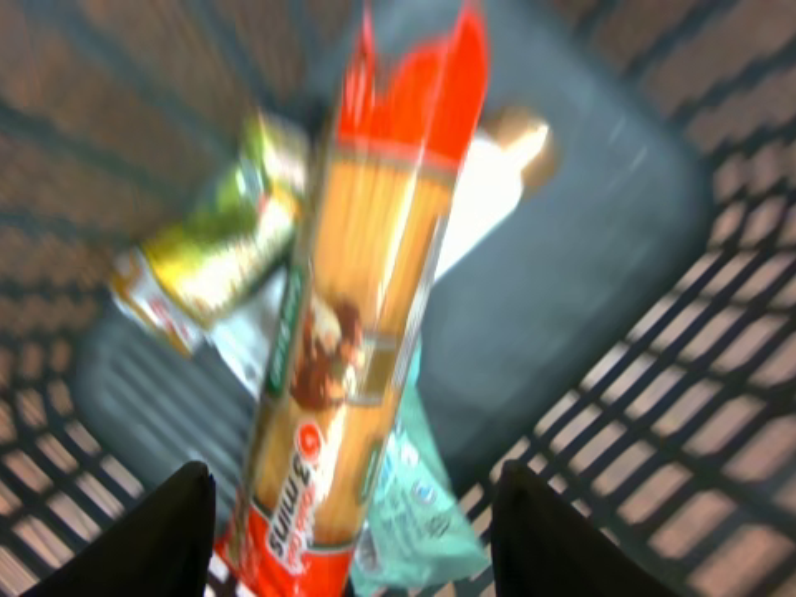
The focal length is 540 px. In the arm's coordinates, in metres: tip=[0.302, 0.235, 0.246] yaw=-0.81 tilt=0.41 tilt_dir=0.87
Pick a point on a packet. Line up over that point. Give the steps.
Packet: pixel (196, 267)
Spot straight below the gripper: (354, 383)
Offset right in the image ~ -0.082 m
Offset up in the image ~ 0.041 m
Image right, in the arm's axes = (cos(yaw), sin(yaw)) = (cos(-0.81), sin(-0.81)) = (0.689, -0.724)
Image up, in the arm's axes = (-sin(yaw), cos(yaw)) = (0.724, 0.689)
Move = offset right * image right + offset up * image up = -0.082 * (0.689, -0.724) + 0.041 * (0.724, 0.689) = (-0.027, 0.088) m
Target = tip + move = (0.302, 0.235) + (-0.027, 0.088) = (0.275, 0.323) m
Length of the move = sqrt((-0.027)**2 + 0.088**2) = 0.092 m
Already lined up (within 0.02 m)? 0.092 >= 0.02, so no
